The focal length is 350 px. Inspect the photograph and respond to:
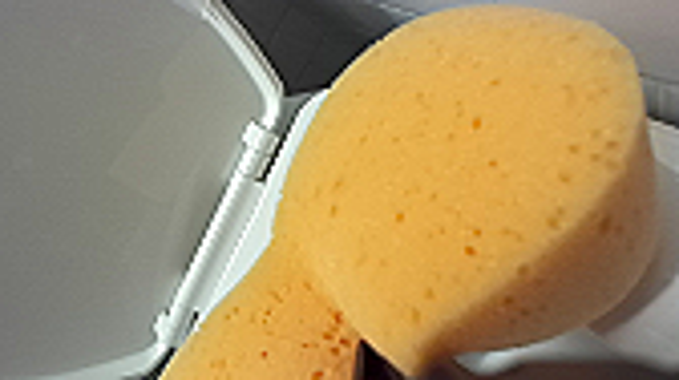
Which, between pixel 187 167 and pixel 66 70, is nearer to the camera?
pixel 66 70

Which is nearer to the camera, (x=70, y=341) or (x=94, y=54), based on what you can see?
(x=94, y=54)

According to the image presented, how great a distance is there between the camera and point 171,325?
30.9 cm

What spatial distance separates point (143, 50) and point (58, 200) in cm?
12.2

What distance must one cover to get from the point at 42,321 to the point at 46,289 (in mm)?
29

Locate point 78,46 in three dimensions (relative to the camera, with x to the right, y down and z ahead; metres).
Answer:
(-0.159, -0.093, 0.222)

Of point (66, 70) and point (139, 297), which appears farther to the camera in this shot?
point (139, 297)

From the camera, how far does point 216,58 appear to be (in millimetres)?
262

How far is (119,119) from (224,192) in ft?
0.313

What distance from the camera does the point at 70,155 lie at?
243mm

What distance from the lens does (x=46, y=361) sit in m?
0.282

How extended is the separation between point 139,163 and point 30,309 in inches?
5.43

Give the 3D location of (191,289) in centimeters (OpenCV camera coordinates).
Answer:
(-11.9, 8.3, 30.3)

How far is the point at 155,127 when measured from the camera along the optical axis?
10.29 inches

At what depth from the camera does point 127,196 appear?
26.9 cm

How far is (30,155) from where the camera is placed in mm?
232

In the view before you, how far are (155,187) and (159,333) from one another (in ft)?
0.444

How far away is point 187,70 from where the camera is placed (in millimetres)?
257

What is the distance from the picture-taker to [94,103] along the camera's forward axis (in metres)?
0.238

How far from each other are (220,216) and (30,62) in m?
0.158

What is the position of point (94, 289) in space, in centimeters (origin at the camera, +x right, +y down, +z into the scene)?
(-18.9, 7.7, 28.2)
